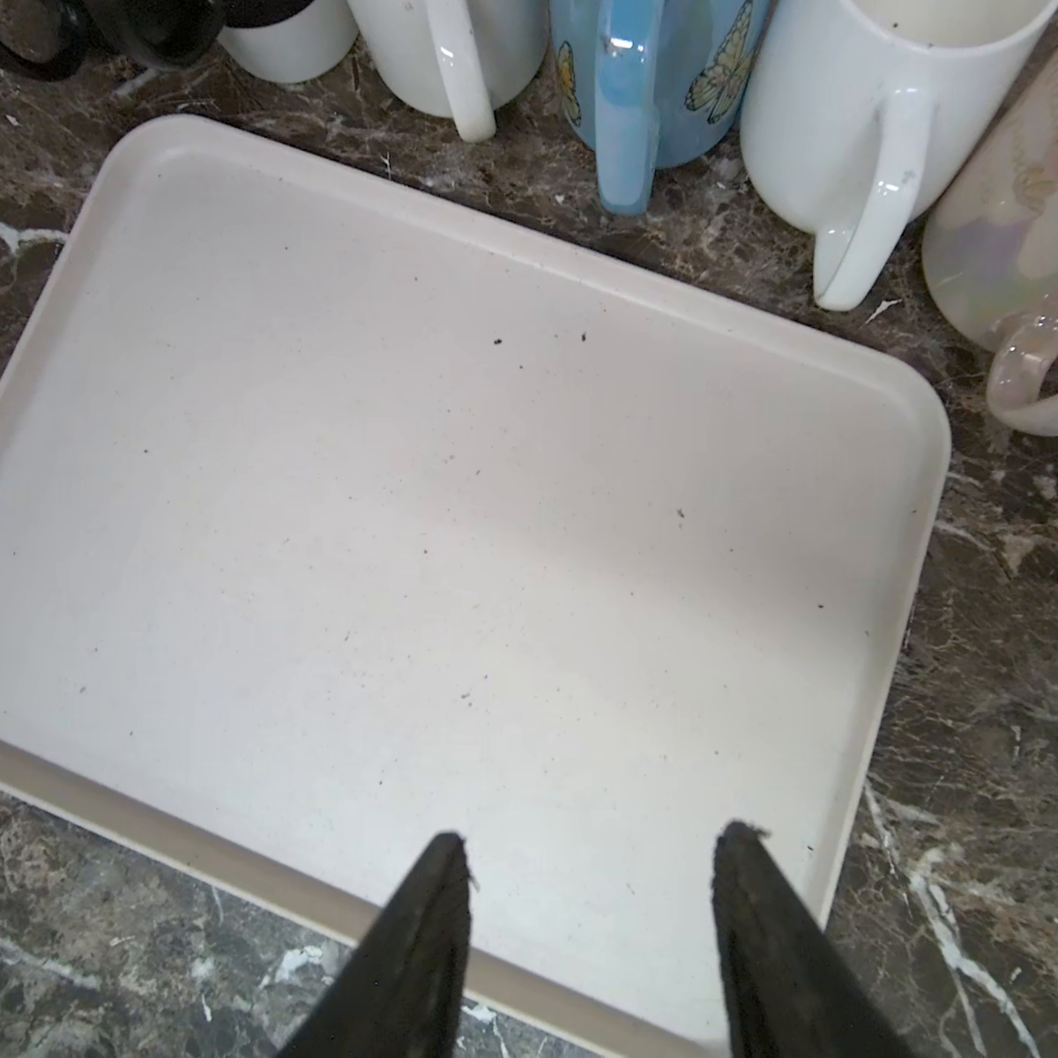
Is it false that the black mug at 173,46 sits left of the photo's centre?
no
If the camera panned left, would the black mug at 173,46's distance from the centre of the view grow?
no
